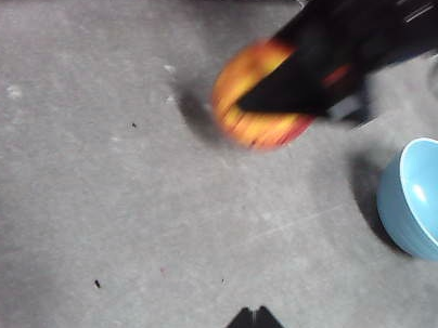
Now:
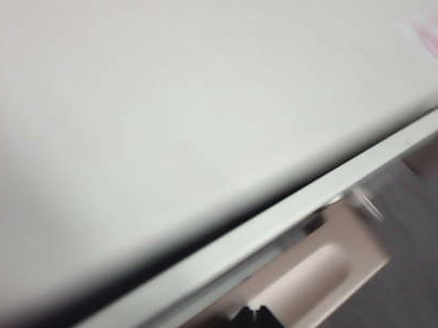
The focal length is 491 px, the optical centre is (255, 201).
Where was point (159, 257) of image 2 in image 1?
out of view
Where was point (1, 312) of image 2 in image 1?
out of view
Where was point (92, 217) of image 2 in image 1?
out of view
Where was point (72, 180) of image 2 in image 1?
out of view
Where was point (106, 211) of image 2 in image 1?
out of view
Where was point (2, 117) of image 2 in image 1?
out of view
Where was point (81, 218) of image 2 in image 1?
out of view
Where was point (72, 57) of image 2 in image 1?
out of view
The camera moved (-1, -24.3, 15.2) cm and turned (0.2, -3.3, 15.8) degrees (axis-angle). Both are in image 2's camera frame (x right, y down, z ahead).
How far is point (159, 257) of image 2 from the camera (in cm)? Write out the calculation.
Same point in image 1: out of view, so can't triangulate
Depth ≈ 11.0 cm
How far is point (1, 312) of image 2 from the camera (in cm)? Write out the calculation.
Same point in image 1: out of view, so can't triangulate
Depth ≈ 9.2 cm
